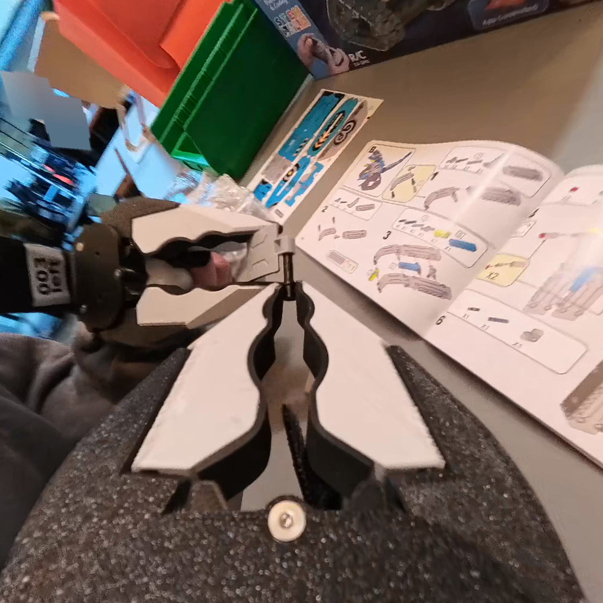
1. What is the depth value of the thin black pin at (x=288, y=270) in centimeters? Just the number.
15.3
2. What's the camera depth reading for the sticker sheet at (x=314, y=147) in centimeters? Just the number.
39.1
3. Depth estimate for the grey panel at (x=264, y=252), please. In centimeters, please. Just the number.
16.3
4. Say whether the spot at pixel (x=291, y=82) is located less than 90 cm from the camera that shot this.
yes
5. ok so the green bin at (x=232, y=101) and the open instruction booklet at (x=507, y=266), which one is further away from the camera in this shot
green bin
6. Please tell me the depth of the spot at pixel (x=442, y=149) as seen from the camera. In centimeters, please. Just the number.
24.9
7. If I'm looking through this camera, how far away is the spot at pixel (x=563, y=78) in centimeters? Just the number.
22.9
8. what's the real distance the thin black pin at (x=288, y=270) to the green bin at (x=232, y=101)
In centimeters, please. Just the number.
37.7
